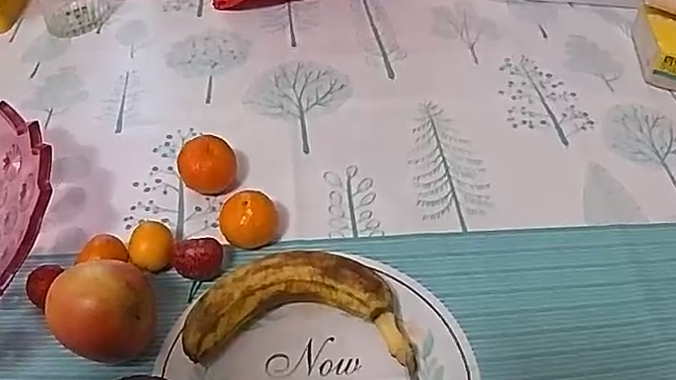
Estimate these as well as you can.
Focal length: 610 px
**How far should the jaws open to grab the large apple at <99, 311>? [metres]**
0.070 metres

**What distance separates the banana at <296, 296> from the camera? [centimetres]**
38.6 centimetres

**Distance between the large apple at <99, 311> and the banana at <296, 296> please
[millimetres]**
125 millimetres

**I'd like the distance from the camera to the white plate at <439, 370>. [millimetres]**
363 millimetres

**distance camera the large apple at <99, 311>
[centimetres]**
33.9 centimetres

